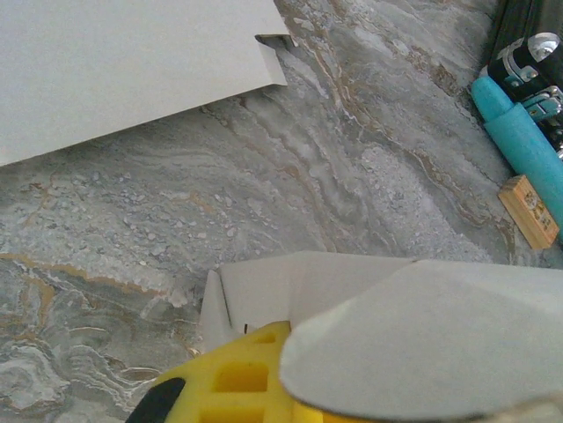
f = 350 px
**If I'm looking through this camera, how far away is the point at (340, 169)?**
The camera is 22.9 cm from the point at (340, 169).

**Tell me the distance between the camera and the point at (542, 77).**
That's 28.2 cm.

**How far is the point at (128, 225) from me, looking through this camera?**
The depth is 16.5 cm.

**How far apart are the point at (251, 251) and the point at (128, 225) in real space, point to point?**
Close to 6.3 cm.

**Distance from camera to the point at (251, 251) minus distance to the point at (31, 124): what is it?**
Estimated 5.7 cm.

